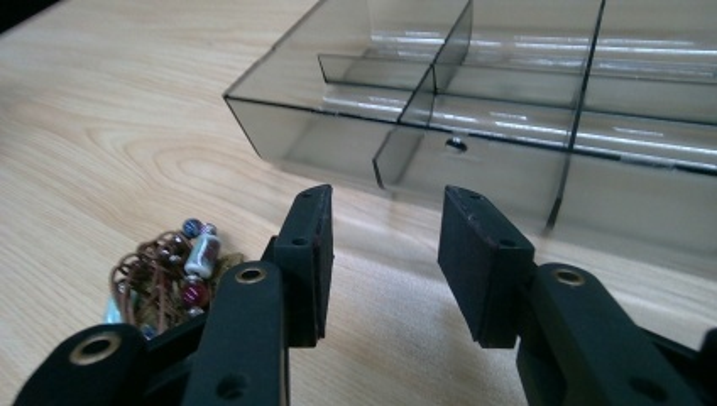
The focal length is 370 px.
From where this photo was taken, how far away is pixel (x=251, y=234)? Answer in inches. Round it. 6 inches
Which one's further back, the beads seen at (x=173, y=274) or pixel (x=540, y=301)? the beads seen at (x=173, y=274)
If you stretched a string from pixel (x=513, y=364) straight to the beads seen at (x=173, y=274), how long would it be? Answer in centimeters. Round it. 11 centimeters
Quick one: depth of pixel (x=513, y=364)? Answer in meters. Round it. 0.11 meters
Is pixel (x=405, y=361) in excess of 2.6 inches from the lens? yes
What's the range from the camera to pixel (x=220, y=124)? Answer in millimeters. 213 millimeters
